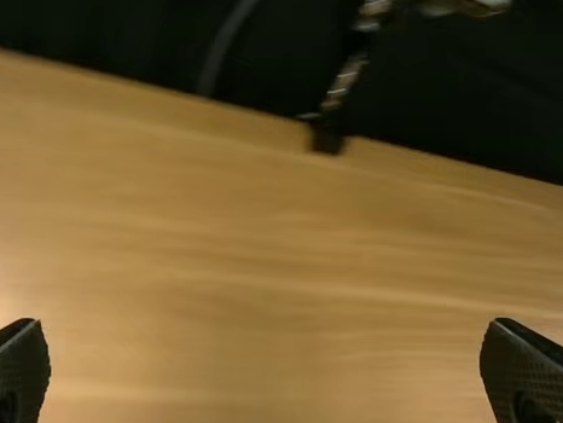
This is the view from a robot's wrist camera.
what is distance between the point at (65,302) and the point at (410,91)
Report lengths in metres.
Approximately 0.567 metres.
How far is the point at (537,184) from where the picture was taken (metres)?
Approximately 0.756 metres.
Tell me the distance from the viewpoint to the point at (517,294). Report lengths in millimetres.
Approximately 594 millimetres.
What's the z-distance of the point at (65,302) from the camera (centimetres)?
Approximately 38.3 centimetres.
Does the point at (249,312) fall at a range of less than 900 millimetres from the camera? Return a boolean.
True
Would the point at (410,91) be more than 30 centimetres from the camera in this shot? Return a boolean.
True
